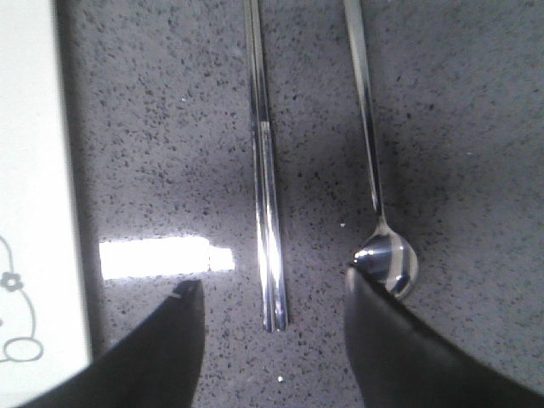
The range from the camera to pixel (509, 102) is 9.1 inches.
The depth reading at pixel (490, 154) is 9.1 inches.
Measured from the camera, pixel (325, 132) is 8.9 inches away.
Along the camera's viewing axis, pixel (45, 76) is 8.5 inches out.
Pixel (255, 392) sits 9.3 inches from the camera.
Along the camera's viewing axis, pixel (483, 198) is 9.2 inches out.
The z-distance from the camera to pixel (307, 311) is 9.2 inches.
